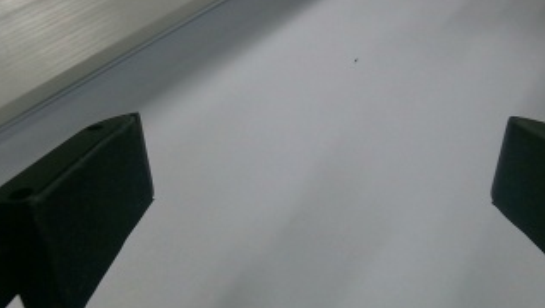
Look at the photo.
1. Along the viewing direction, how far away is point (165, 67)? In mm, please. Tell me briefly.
Point (165, 67) lies at roughly 227 millimetres from the camera.
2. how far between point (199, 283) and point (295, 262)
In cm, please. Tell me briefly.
Point (295, 262) lies at a distance from point (199, 283) of about 4.1 centimetres.
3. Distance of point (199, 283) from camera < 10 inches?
Yes
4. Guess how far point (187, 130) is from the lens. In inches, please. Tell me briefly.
In camera coordinates, point (187, 130) has a depth of 8.0 inches.
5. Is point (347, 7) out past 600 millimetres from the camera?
No
